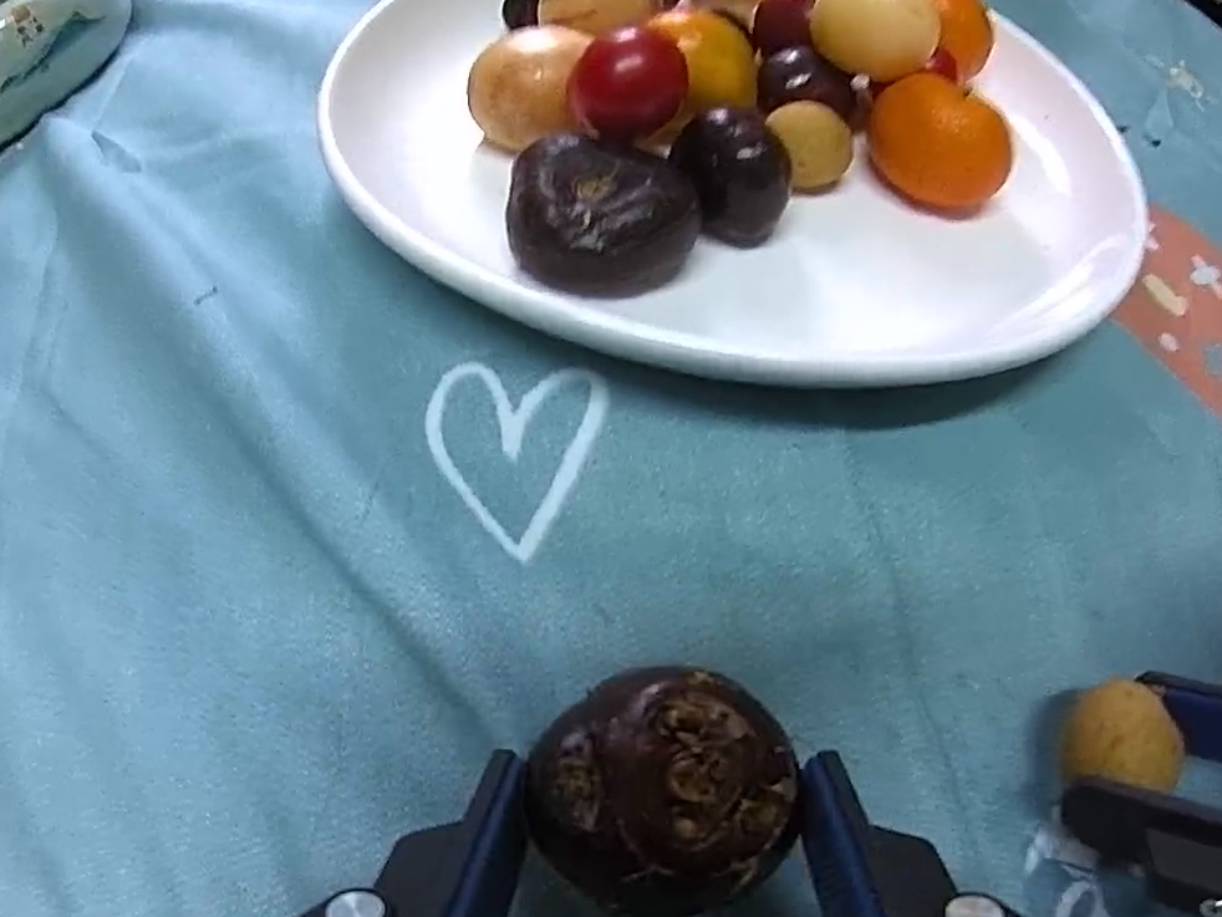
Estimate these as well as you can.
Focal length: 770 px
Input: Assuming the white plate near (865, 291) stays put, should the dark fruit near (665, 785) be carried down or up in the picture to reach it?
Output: up
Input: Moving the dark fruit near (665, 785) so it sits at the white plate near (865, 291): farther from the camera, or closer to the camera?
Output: farther
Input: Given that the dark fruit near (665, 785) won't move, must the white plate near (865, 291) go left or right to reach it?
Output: left
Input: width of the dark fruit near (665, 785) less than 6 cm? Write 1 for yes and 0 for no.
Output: 1
